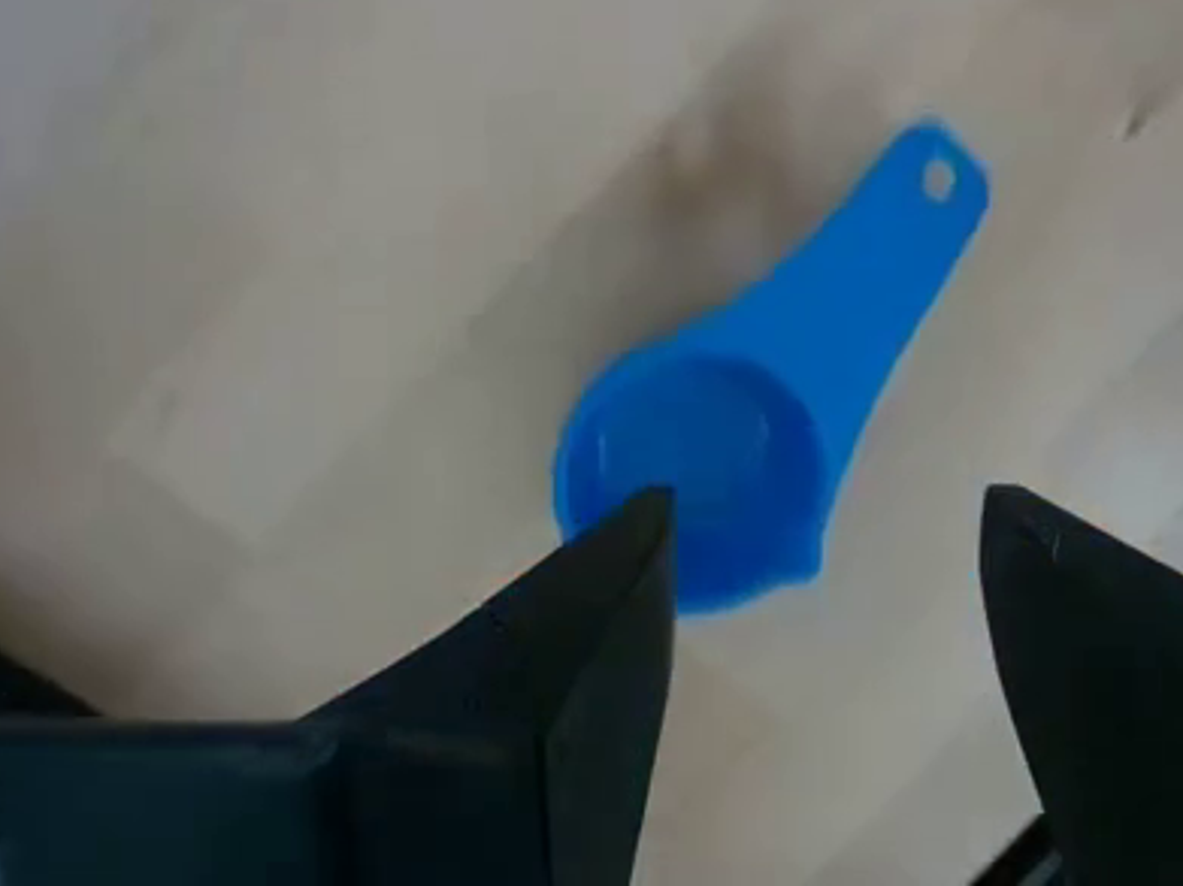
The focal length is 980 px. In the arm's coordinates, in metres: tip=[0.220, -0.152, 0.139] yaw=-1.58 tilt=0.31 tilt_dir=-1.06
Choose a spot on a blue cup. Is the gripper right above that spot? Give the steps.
Blue cup: pixel (727, 430)
Spot straight below the gripper: (649, 343)
Error right in the image ≈ 0.018 m
Error up in the image ≈ -0.021 m
Image right, in the arm's axes = (cos(yaw), sin(yaw)) = (cos(-1.58), sin(-1.58)) = (-0.009, -1.000)
Image up, in the arm's axes = (-sin(yaw), cos(yaw)) = (1.000, -0.009)
Move = error right × image right + error up × image up = 0.018 × (-0.009, -1.000) + (-0.021) × (1.000, -0.009) = (-0.021, -0.018) m
New position = tip + move = (0.220, -0.152) + (-0.021, -0.018) = (0.199, -0.170) m
Distance to move = √((-0.021)² + (-0.018)²) = 0.028 m
Lined up (within 0.02 m)? 0.028 ≥ 0.02, so no
